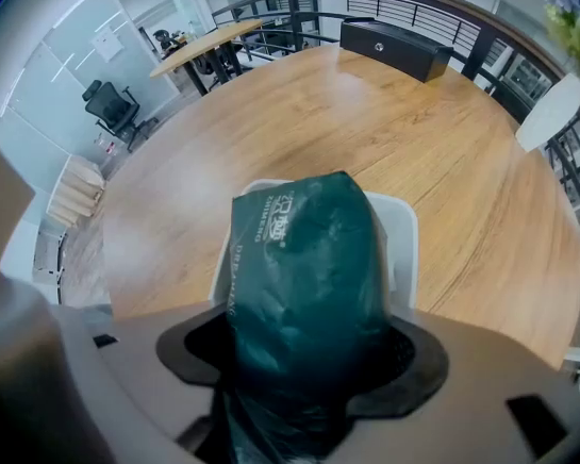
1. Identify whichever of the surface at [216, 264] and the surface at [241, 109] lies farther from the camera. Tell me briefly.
It's the surface at [241, 109].
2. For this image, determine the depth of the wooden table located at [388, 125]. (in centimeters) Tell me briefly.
It's 18 cm away.
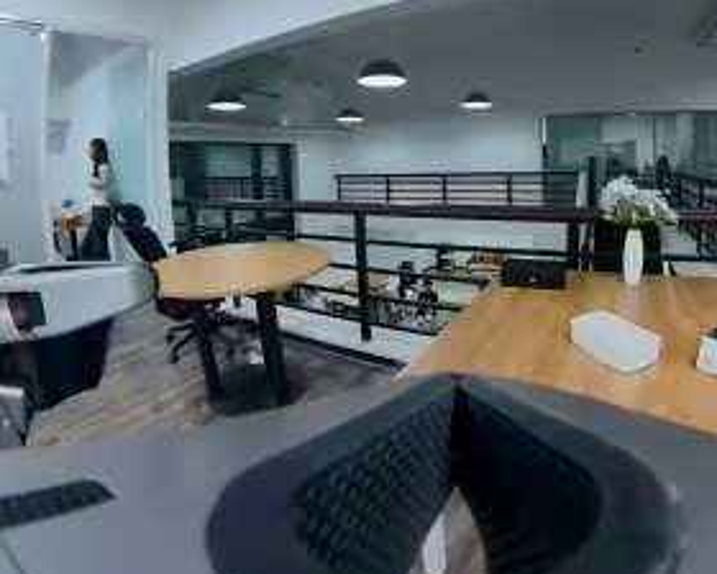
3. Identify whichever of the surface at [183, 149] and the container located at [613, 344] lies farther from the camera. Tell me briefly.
It's the surface at [183, 149].
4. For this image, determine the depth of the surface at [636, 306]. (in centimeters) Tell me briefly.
It's 107 cm away.
